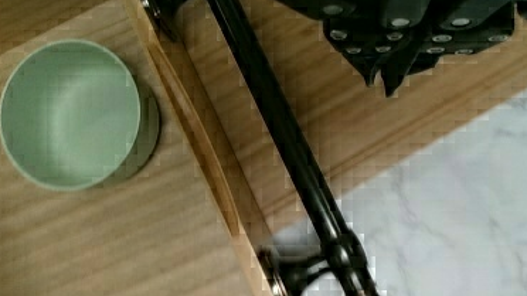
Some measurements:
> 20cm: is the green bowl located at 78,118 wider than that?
no
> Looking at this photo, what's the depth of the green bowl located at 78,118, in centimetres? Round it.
around 37cm
